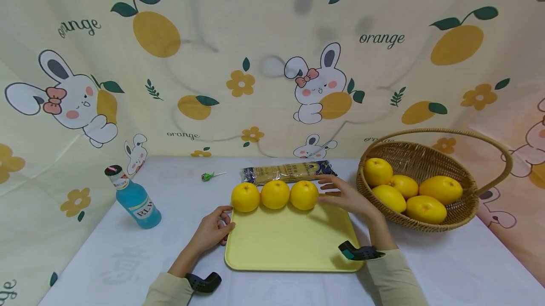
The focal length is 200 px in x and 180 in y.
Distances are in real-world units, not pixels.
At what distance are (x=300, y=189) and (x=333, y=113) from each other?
0.813 ft

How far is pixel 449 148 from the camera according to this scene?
2.123ft

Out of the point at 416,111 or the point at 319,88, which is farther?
the point at 416,111

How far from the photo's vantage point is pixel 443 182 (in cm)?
48.9

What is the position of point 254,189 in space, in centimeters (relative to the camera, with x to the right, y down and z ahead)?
(-3.5, 10.4, 51.9)

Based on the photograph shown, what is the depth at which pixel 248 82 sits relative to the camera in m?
0.495

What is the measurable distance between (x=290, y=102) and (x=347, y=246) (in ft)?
1.281

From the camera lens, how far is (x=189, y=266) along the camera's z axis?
1.340 ft

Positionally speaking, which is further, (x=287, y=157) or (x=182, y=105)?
(x=287, y=157)

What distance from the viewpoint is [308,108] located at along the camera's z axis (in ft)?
1.791

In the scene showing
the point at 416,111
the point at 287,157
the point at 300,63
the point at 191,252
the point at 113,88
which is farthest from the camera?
the point at 287,157

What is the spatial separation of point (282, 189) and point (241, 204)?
11.0 centimetres

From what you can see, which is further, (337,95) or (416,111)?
(416,111)

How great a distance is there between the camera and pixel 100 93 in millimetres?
468

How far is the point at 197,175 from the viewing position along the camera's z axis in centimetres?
65.7

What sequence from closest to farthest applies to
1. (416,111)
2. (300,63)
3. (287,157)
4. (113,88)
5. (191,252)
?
1. (191,252)
2. (300,63)
3. (113,88)
4. (416,111)
5. (287,157)

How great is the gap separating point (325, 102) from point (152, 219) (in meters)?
0.542

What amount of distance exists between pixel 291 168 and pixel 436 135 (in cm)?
47.1

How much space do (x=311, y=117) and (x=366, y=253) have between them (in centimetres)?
37.6

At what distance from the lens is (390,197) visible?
502 mm

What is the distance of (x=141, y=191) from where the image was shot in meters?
0.451

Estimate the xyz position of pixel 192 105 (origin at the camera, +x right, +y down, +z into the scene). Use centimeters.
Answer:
(-19.8, -14.0, 53.6)

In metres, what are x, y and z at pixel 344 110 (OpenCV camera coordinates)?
(0.208, -0.128, 0.554)
